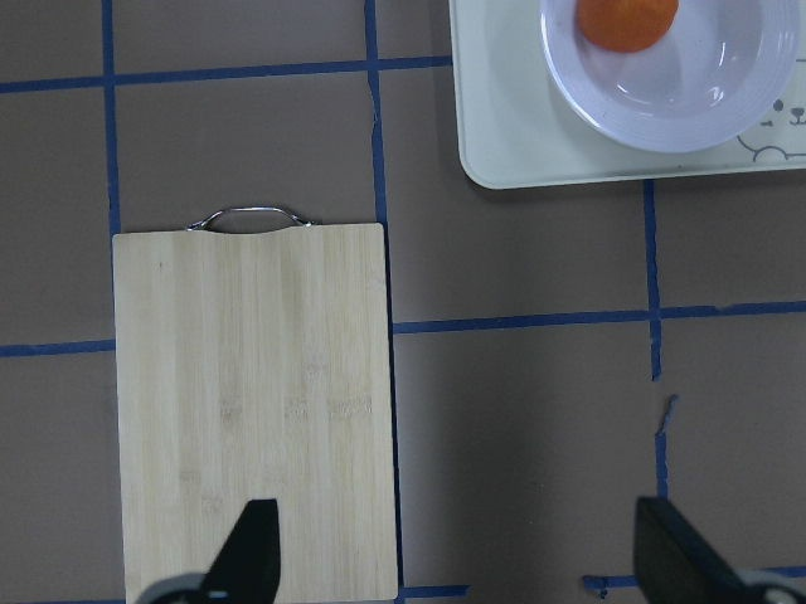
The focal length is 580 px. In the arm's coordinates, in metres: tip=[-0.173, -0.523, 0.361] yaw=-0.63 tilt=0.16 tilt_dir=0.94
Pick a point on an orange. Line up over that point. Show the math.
Orange: at (622, 25)
Where the gripper would land: (424, 387)
Error right in the picture ≈ 0.165 m
Error up in the picture ≈ 0.292 m
Picture right, in the arm's axes = (cos(yaw), sin(yaw)) = (cos(-0.63), sin(-0.63)) = (0.808, -0.589)
Picture up, in the arm's axes = (-sin(yaw), cos(yaw)) = (0.589, 0.808)
Move = error right × picture right + error up × picture up = 0.165 × (0.808, -0.589) + 0.292 × (0.589, 0.808) = (0.305, 0.139) m
Target = tip + move = (-0.173, -0.523) + (0.305, 0.139) = (0.132, -0.384) m
Length of the move = √(0.305² + 0.139²) = 0.335 m
Lined up to begin with (within 0.02 m)? 0.335 ≥ 0.02, so no
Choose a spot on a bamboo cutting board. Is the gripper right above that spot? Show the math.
Bamboo cutting board: at (253, 336)
Where the gripper would land: (424, 387)
Error right in the picture ≈ -0.151 m
Error up in the picture ≈ 0.049 m
Picture right, in the arm's axes = (cos(yaw), sin(yaw)) = (cos(-0.63), sin(-0.63)) = (0.808, -0.589)
Picture up, in the arm's axes = (-sin(yaw), cos(yaw)) = (0.589, 0.808)
Move = error right × picture right + error up × picture up = -0.151 × (0.808, -0.589) + 0.049 × (0.589, 0.808) = (-0.093, 0.129) m
Target = tip + move = (-0.173, -0.523) + (-0.093, 0.129) = (-0.266, -0.394) m
Length of the move = √((-0.093)² + 0.129²) = 0.159 m
Lined up (within 0.02 m)? 0.159 ≥ 0.02, so no
